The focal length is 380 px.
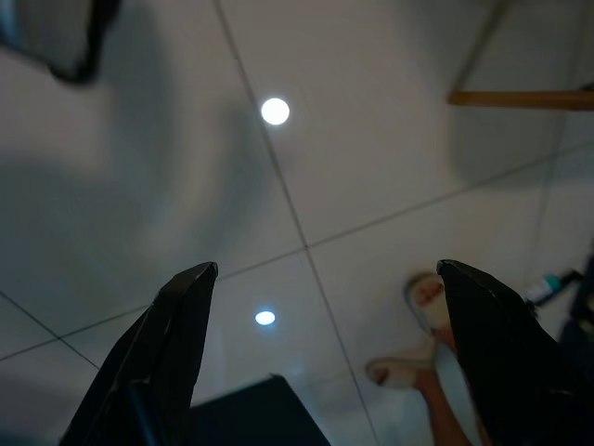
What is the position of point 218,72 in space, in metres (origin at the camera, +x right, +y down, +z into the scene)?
(-0.127, -0.236, 0.604)

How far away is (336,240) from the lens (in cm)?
83.1

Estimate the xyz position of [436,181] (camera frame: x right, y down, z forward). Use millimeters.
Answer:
(311, -82, 838)

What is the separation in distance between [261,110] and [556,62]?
26.13 inches

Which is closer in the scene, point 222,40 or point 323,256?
point 222,40

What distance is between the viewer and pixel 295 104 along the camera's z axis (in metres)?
0.663

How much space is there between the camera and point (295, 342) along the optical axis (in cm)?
95.7

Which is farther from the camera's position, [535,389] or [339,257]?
[339,257]

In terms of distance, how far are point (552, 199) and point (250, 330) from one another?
81.2 centimetres

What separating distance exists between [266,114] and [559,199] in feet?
2.546

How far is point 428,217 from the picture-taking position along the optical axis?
2.854 feet

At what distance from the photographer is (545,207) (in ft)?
3.087

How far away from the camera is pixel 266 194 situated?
734 mm

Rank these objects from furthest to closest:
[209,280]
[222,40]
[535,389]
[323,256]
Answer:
[323,256] → [222,40] → [209,280] → [535,389]

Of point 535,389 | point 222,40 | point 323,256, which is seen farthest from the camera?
point 323,256

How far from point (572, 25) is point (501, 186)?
0.362 metres

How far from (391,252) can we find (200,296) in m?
0.828

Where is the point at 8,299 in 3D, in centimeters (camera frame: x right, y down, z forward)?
(-56.8, 15.9, 73.9)

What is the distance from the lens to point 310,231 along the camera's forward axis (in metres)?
0.805

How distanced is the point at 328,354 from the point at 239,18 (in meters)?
0.823

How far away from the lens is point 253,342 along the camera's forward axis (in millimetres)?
918

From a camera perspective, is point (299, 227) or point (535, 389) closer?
point (535, 389)

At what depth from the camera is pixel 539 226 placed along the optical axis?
96.8cm
